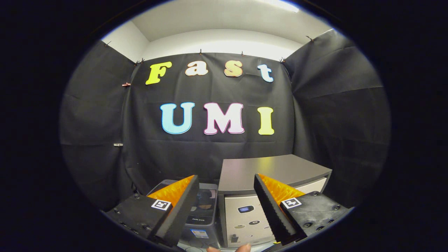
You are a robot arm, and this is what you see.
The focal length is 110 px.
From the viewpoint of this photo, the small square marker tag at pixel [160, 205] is 0.059 m away.
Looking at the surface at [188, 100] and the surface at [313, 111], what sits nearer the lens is the surface at [313, 111].
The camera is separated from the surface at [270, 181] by 0.121 m.
